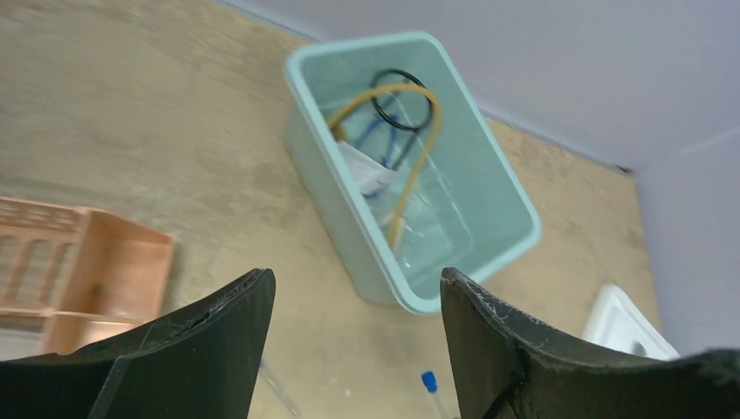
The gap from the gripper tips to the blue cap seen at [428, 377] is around 369 mm.
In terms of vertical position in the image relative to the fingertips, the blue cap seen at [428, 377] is further down.
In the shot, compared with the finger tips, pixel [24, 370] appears lower.
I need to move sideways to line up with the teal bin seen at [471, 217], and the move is 139 mm right.
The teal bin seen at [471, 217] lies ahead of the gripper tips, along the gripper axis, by 259 mm.
